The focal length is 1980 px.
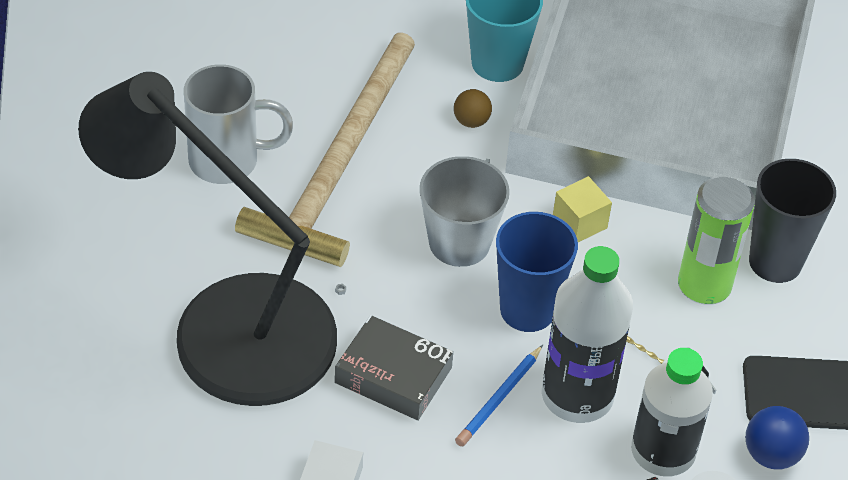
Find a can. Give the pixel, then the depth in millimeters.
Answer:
[715,240], 1831 millimeters

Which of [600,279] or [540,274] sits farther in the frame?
[540,274]

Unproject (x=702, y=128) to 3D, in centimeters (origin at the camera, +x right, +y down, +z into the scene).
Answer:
(28.9, -11.6, 205.4)

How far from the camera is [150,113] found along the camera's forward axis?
1.703 metres

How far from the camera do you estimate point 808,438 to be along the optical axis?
1768 mm

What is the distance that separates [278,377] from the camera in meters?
1.810

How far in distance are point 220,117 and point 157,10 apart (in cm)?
27.8

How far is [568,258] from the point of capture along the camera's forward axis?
6.037 ft

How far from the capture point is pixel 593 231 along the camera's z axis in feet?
6.409

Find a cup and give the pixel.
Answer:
(462, 201)

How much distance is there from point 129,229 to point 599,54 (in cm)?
54.2

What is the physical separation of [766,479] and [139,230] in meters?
0.646

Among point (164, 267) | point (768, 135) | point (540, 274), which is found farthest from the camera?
point (768, 135)

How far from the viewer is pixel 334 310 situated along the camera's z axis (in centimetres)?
188.5

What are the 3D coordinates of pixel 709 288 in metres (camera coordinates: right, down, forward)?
(0.272, 0.046, 1.885)

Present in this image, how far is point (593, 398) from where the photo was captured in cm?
178.6

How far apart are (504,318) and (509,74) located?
0.317 metres

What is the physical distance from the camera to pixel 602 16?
2.154m

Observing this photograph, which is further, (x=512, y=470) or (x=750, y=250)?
(x=750, y=250)
